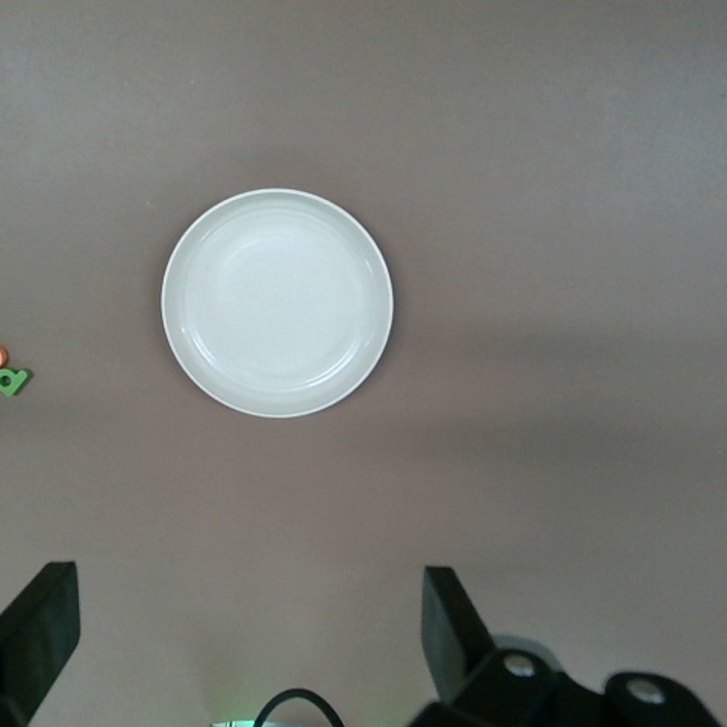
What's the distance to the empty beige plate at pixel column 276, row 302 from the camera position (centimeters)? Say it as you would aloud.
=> fifty-two centimetres
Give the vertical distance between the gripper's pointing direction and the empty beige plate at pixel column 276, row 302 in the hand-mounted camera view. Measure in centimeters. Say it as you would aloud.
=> up by seven centimetres
